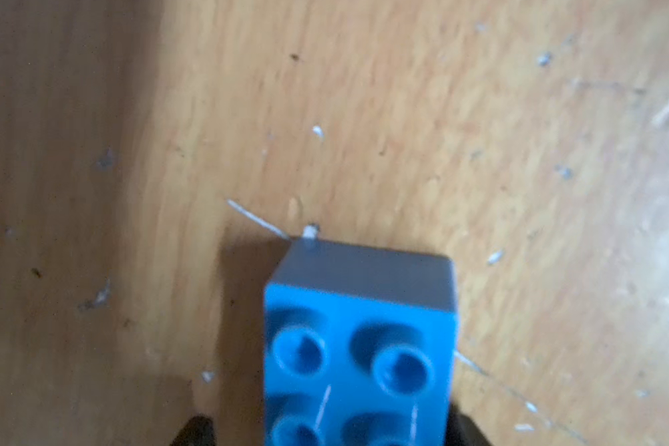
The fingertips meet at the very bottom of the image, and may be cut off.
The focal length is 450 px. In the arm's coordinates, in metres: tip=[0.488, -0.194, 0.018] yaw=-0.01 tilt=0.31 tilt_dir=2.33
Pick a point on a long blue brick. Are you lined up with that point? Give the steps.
Long blue brick: pixel (356, 401)
Spot straight below the gripper: (319, 435)
Offset right in the picture: about 0.010 m
Offset up in the picture: about 0.020 m
Picture right, in the arm's axes = (cos(yaw), sin(yaw)) = (cos(-0.01), sin(-0.01)) = (1.000, -0.010)
Picture up, in the arm's axes = (-sin(yaw), cos(yaw)) = (0.010, 1.000)
Move = offset right * picture right + offset up * picture up = 0.010 * (1.000, -0.010) + 0.020 * (0.010, 1.000) = (0.010, 0.020) m
New position = tip + move = (0.488, -0.194) + (0.010, 0.020) = (0.498, -0.174) m
Distance to move = sqrt(0.010^2 + 0.020^2) = 0.022 m
Lined up (within 0.02 m)? 0.022 >= 0.02, so no
